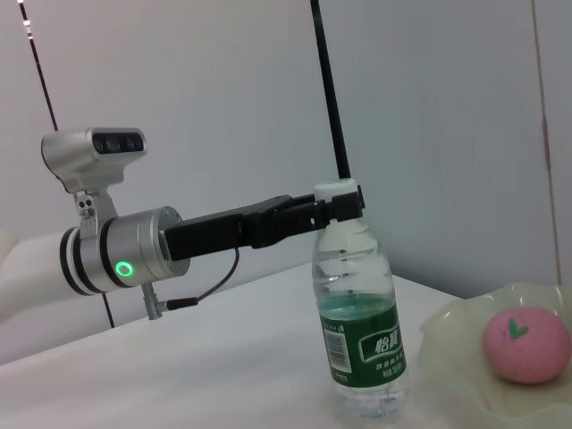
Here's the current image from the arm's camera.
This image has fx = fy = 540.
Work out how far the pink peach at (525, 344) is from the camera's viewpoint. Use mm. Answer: It's about 436 millimetres away.
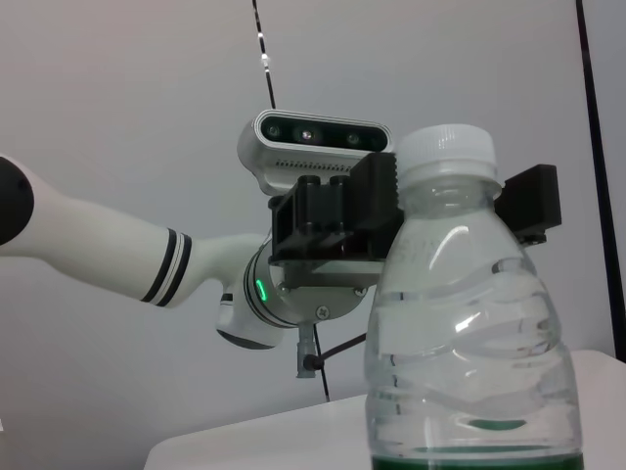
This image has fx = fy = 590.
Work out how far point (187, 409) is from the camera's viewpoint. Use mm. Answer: It's about 752 millimetres away.
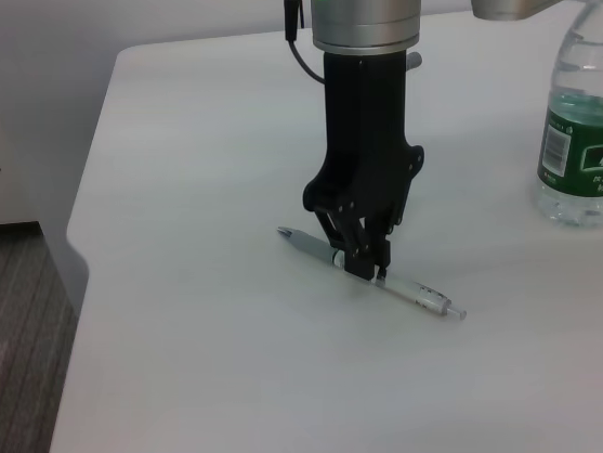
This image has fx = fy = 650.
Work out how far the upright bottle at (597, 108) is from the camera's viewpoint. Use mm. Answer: It's about 405 millimetres away.
